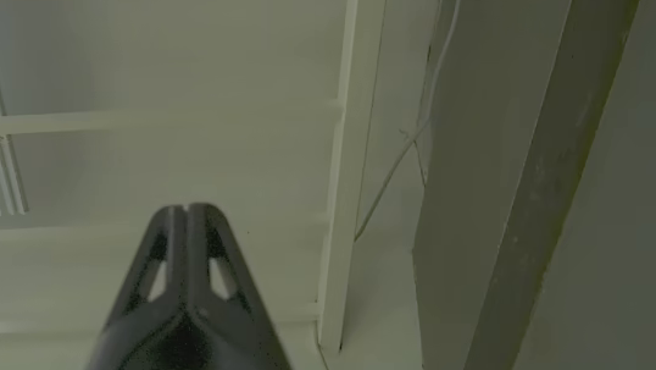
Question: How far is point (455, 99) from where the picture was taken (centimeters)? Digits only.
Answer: 97.2

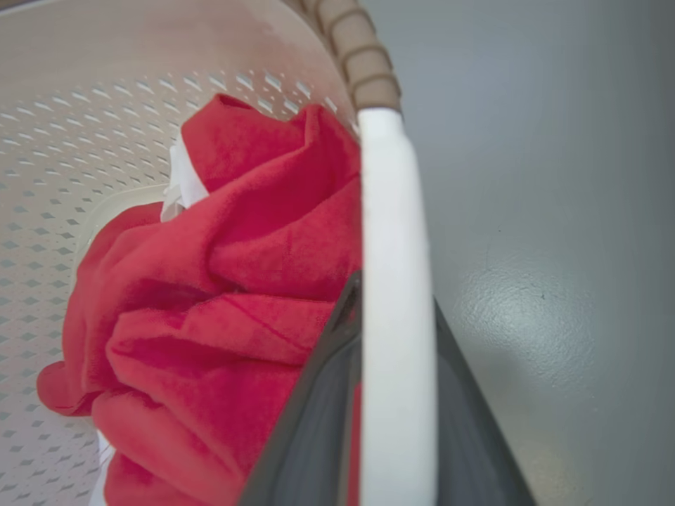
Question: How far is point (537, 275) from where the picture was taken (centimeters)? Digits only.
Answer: 16.4

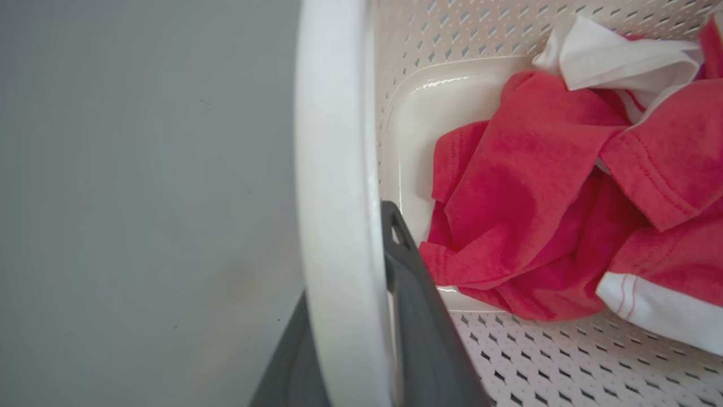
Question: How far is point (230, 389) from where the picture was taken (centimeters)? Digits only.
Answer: 36.2

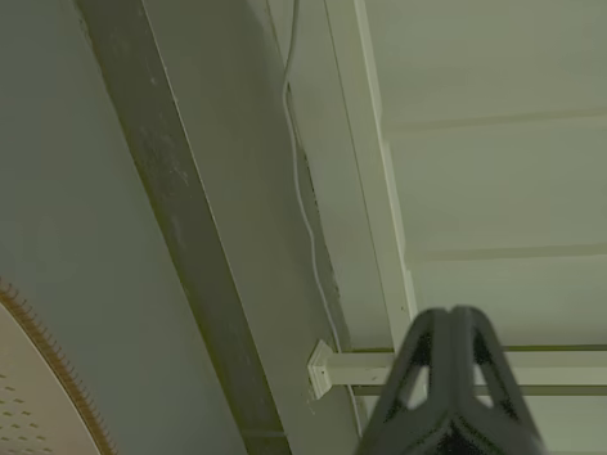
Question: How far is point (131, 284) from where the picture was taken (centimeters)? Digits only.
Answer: 75.7

